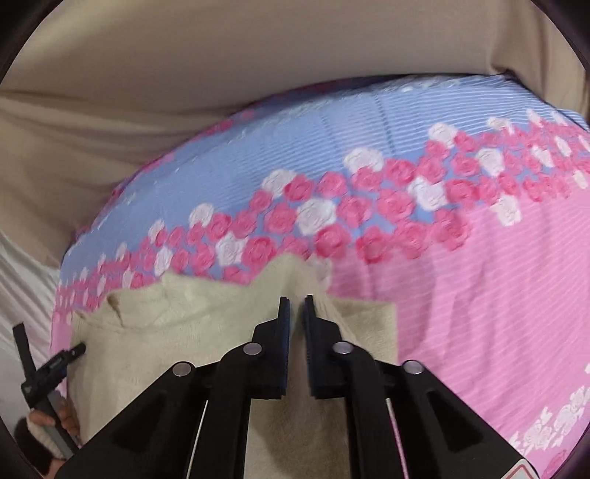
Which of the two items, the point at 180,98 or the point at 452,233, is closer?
the point at 452,233

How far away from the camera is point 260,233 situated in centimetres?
22.9

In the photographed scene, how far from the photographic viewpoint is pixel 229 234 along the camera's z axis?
0.798 ft

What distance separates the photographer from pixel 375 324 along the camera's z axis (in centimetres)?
14.7

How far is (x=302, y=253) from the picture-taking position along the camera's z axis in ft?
0.664

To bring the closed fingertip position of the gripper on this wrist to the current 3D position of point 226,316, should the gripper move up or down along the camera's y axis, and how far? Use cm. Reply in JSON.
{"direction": "down", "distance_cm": 2.6}

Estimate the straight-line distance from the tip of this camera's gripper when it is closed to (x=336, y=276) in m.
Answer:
0.063

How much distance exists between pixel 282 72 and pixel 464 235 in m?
0.301

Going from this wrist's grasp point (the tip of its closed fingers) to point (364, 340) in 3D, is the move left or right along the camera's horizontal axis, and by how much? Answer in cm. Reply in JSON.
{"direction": "right", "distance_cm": 4.6}

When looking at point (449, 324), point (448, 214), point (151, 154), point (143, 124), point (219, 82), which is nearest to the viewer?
point (449, 324)

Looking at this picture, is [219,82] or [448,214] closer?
[448,214]

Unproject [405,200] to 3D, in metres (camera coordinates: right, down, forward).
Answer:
(0.099, -0.042, 0.189)

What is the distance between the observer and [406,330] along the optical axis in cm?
15.1

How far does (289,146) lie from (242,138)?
104 mm

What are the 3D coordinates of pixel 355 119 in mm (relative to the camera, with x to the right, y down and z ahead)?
(70, -153, 240)

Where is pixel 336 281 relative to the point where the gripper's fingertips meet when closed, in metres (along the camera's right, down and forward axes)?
(0.031, -0.008, 0.053)

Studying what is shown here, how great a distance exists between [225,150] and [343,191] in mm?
206

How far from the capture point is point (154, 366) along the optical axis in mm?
194

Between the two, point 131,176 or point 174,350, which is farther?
point 131,176

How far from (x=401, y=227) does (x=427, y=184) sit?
5.6 centimetres

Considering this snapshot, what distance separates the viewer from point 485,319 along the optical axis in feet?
0.413

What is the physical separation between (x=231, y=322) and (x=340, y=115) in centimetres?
26.3

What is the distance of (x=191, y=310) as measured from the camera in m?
0.209

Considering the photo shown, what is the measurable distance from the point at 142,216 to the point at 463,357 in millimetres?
478

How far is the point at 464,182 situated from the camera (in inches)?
6.69

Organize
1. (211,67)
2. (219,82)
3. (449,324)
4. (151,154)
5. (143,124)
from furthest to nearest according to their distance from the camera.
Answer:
(151,154)
(143,124)
(219,82)
(211,67)
(449,324)

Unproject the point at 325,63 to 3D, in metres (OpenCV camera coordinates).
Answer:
(0.037, -0.243, 0.228)
